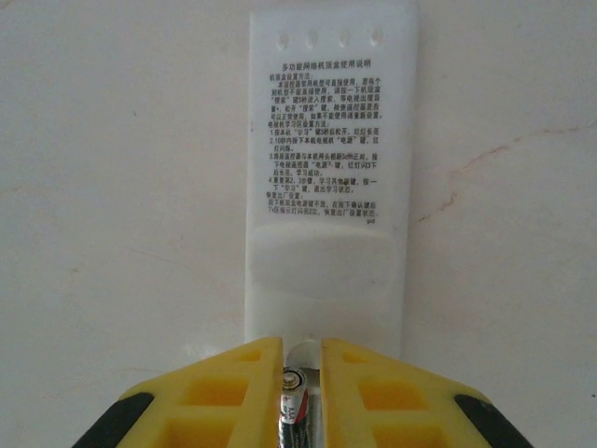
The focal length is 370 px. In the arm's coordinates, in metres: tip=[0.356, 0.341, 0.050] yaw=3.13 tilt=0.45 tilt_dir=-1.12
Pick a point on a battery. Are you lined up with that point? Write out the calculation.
Battery: pixel (294, 403)
Where the gripper would land: (311, 336)
Gap right in the picture ≈ -0.003 m
Gap up in the picture ≈ -0.015 m
Picture right, in the arm's axes = (cos(yaw), sin(yaw)) = (cos(3.13), sin(3.13)) = (-1.000, 0.012)
Picture up, in the arm's axes = (-sin(yaw), cos(yaw)) = (-0.012, -1.000)
Move = gap right × picture right + gap up × picture up = -0.003 × (-1.000, 0.012) + (-0.015) × (-0.012, -1.000) = (0.003, 0.015) m
Goal = tip + move = (0.356, 0.341) + (0.003, 0.015) = (0.359, 0.356) m
Length of the move = √(0.003² + 0.015²) = 0.015 m
Lined up (within 0.02 m)? 0.015 < 0.02, so yes
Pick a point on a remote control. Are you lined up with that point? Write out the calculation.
Remote control: pixel (328, 177)
Where the gripper would land: (311, 336)
Gap right in the picture ≈ 0.004 m
Gap up in the picture ≈ 0.045 m
Picture right, in the arm's axes = (cos(yaw), sin(yaw)) = (cos(3.13), sin(3.13)) = (-1.000, 0.012)
Picture up, in the arm's axes = (-sin(yaw), cos(yaw)) = (-0.012, -1.000)
Move = gap right × picture right + gap up × picture up = 0.004 × (-1.000, 0.012) + 0.045 × (-0.012, -1.000) = (-0.005, -0.045) m
Goal = tip + move = (0.356, 0.341) + (-0.005, -0.045) = (0.351, 0.296) m
Length of the move = √((-0.005)² + (-0.045)²) = 0.045 m
Lined up (within 0.02 m)? 0.045 ≥ 0.02, so no
